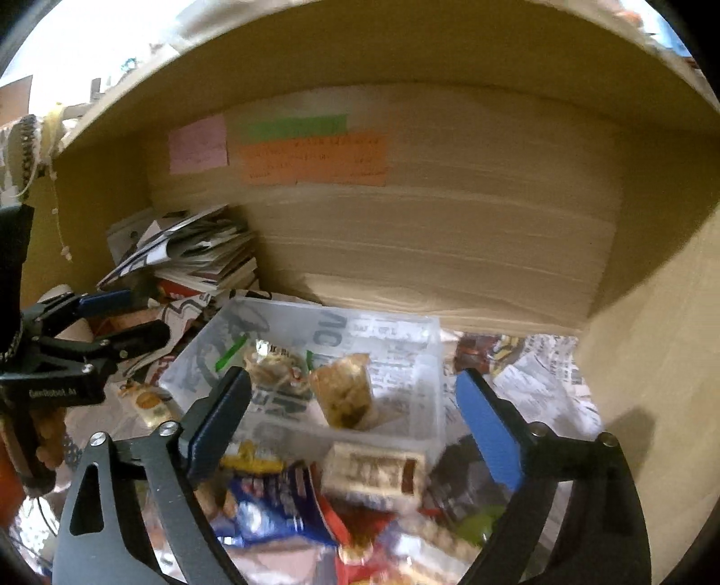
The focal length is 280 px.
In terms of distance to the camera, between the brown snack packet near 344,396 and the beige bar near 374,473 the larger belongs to the brown snack packet.
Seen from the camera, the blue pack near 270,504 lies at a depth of 0.141 m.
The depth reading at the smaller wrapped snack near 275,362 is 0.280 m.
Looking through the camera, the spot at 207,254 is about 0.315 m away.
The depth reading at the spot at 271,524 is 0.127 m.
